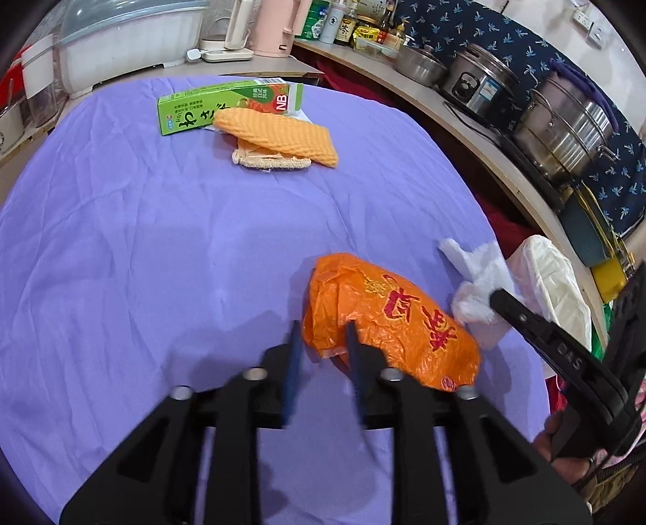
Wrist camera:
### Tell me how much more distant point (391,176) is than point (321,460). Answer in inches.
6.7 inches.

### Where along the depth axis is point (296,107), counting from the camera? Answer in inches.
10.2 inches.

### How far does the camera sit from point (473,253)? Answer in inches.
7.9 inches.

